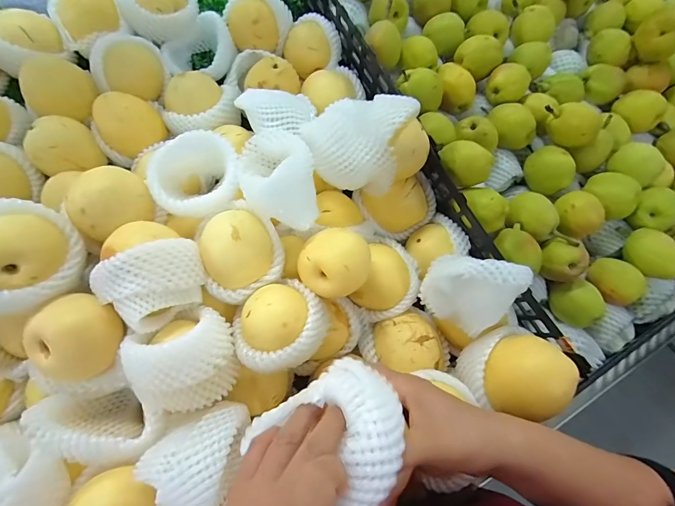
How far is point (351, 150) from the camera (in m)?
0.38
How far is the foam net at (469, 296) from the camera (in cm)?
38.9
